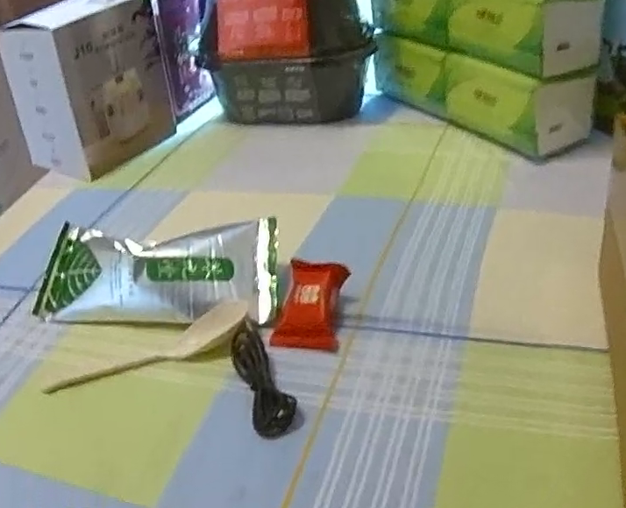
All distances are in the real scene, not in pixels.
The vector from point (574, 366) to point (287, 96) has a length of 456 mm.
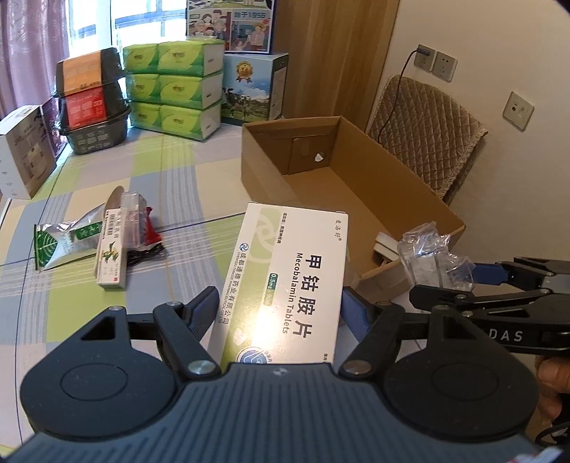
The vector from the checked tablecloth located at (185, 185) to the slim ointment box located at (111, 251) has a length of 212 mm.
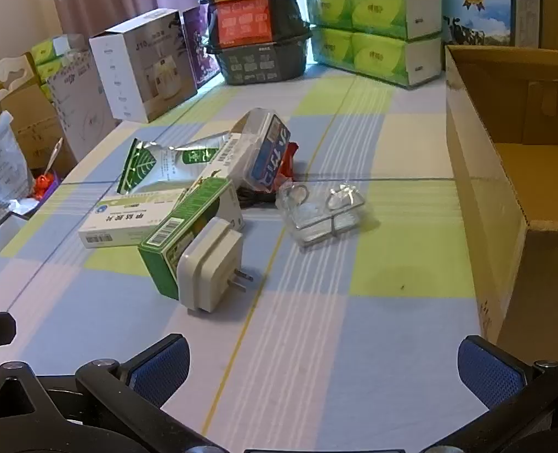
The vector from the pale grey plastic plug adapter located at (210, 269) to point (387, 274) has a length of 143 mm.
